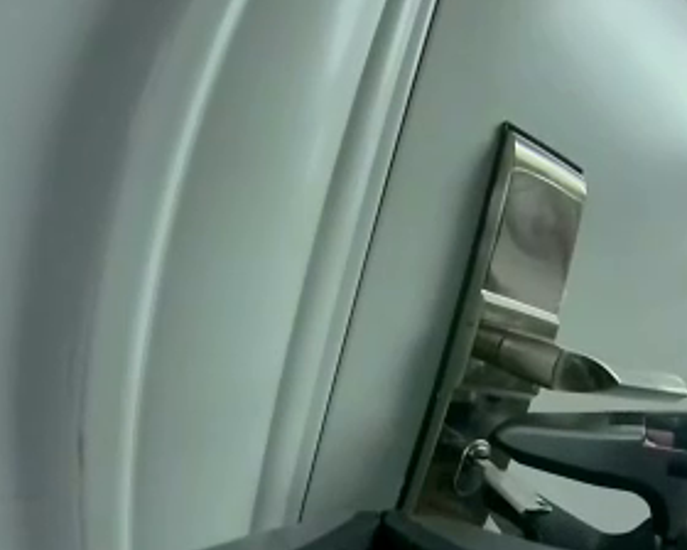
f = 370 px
Between point (x=74, y=430) and point (x=467, y=40), the one more in the foreground is point (x=74, y=430).
Between point (x=592, y=497) and point (x=65, y=168), the one more in the foreground is point (x=65, y=168).
Between point (x=376, y=8) and point (x=150, y=521), the one more in the foreground is point (x=150, y=521).
The camera sees point (x=366, y=60) at a depth of 17.3 centimeters.
